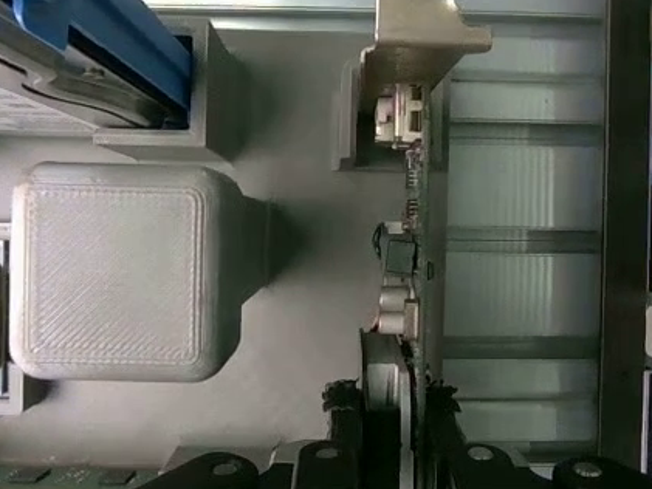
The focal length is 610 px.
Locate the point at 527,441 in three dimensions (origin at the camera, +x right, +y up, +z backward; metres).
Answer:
(0.075, -0.073, -0.224)

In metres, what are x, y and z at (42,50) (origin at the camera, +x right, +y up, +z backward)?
(-0.049, 0.034, -0.107)

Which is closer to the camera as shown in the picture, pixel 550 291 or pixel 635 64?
pixel 635 64

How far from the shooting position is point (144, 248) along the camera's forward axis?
0.08 metres

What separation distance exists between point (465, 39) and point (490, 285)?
0.419 ft

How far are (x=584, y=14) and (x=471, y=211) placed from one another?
0.08 meters

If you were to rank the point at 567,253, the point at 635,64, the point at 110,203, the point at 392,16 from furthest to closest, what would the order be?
the point at 567,253, the point at 635,64, the point at 392,16, the point at 110,203

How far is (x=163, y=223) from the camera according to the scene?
0.08 metres

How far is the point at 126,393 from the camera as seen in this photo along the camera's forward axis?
221 millimetres

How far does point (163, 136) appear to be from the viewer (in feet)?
0.59

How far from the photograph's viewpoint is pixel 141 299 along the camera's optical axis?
7.8cm

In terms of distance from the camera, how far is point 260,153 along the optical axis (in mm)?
217

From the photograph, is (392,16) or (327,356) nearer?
(392,16)

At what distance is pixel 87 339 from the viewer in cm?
7.8

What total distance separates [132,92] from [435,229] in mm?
118

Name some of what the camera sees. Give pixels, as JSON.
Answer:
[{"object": "gpu", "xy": [406, 237]}]

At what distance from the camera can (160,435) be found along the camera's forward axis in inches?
8.71

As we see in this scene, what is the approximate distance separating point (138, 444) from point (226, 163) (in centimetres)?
10.5
